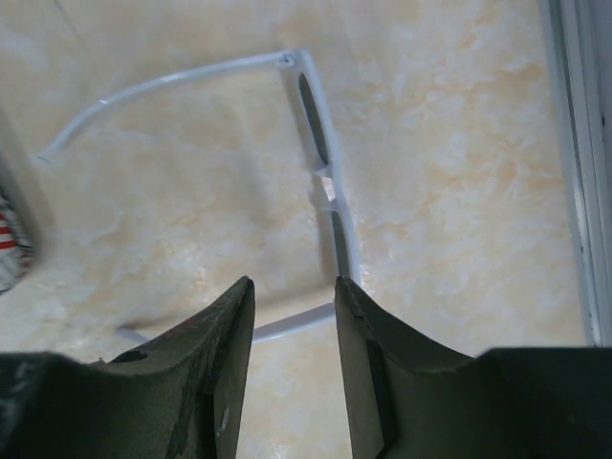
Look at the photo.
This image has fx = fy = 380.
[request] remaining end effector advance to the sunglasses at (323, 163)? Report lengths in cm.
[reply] 10.1cm.
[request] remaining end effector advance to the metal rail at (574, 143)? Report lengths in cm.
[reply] 12.7cm.
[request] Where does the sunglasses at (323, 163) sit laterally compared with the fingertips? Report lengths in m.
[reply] Right: 0.015m.
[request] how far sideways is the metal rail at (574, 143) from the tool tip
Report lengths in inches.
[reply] Right: 7.4in.
